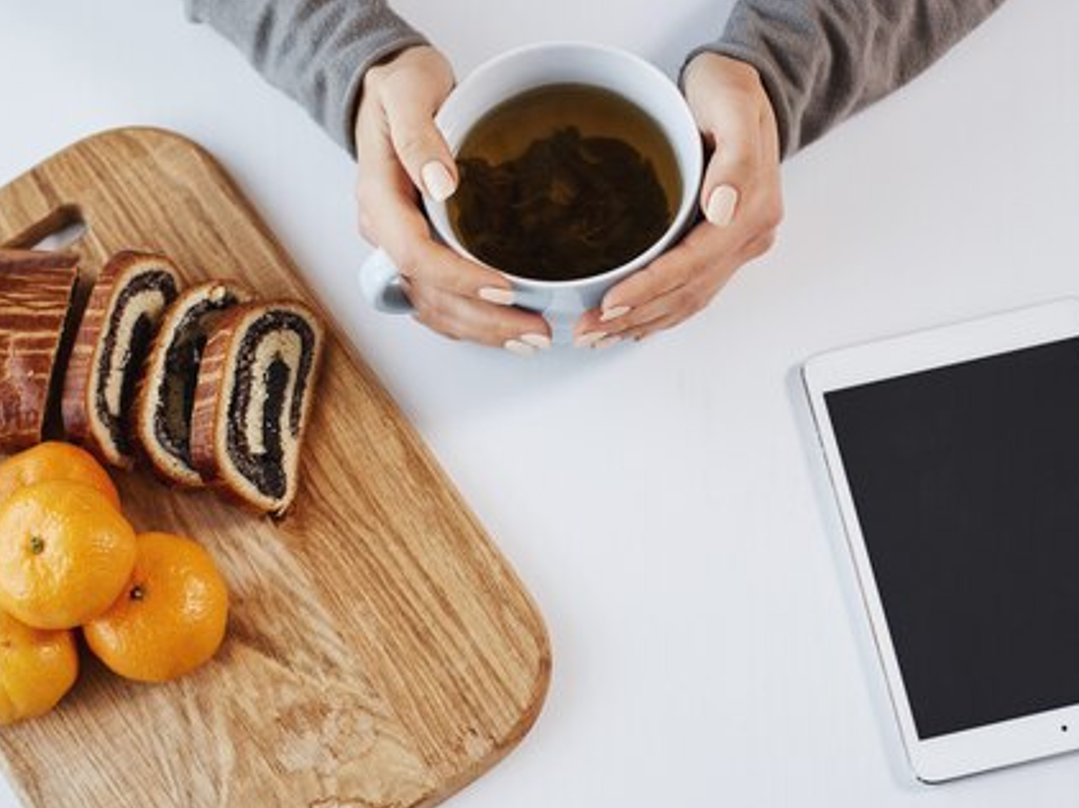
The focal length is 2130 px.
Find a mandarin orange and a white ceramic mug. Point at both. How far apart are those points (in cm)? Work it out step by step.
Mandarin orange: pixel (162, 612), depth ≈ 91.7 cm
White ceramic mug: pixel (512, 85), depth ≈ 87.0 cm
Difference in the image plane ≈ 26.5 cm
Depth difference = 91.7 − 87.0 = 4.7 cm
Total distance = √(difference in the image plane² + depth difference²) = √(26.5² + 4.7²) = 26.9 cm
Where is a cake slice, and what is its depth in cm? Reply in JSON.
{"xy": [256, 400], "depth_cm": 97.0}
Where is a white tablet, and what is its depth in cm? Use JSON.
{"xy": [1003, 543], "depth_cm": 94.2}
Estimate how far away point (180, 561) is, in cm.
93.0
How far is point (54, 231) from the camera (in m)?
1.04
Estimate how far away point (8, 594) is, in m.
0.90
